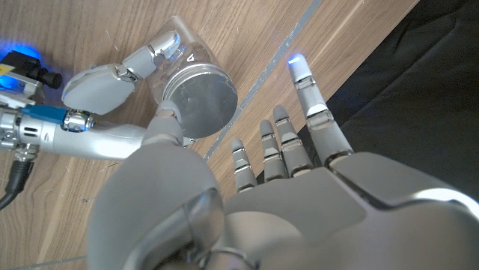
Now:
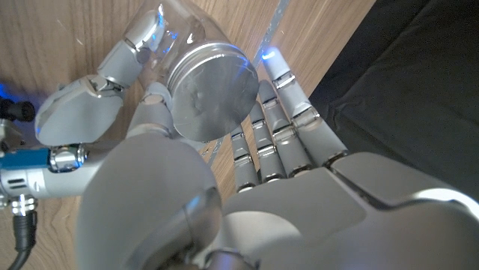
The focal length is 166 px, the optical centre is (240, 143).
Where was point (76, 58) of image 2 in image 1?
[112, 50]
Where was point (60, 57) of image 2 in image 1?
[101, 46]
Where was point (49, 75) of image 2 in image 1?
[88, 57]
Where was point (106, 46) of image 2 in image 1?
[137, 47]
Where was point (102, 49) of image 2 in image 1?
[133, 49]
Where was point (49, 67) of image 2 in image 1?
[90, 52]
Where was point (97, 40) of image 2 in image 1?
[132, 41]
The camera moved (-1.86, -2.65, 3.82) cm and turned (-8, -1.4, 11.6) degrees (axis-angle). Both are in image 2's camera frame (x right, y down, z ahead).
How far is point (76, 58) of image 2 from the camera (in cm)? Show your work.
Same point in image 1: (112, 50)
Lens distortion: small, but non-square pixels can throw off triangulation
Estimated depth ≈ 16.5 cm
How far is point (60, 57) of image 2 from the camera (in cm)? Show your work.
Same point in image 1: (101, 46)
Lens distortion: small, but non-square pixels can throw off triangulation
Estimated depth ≈ 15.8 cm
